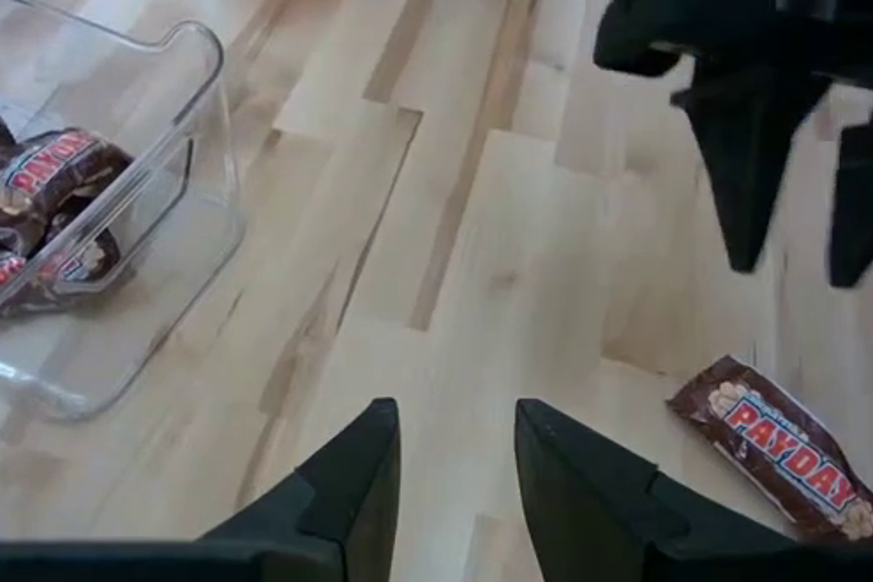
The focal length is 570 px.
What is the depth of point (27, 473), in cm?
25.1
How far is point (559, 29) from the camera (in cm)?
41.9
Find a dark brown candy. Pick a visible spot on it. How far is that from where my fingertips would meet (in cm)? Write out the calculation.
Where the fingertips would meet: pixel (460, 422), depth ≈ 11.0 cm
Dark brown candy: pixel (757, 424), depth ≈ 25.2 cm
Ahead = object depth - fingertip depth = 25.2 - 11.0 = 14.2 cm
Right of the fingertips ≈ 14.6 cm
Down from the fingertips ≈ 2.6 cm
Distance = sqrt(ahead^2 + right^2 + down^2) = sqrt(14.2^2 + 14.6^2 + 2.6^2) = 20.5 cm
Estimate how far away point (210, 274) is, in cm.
30.4
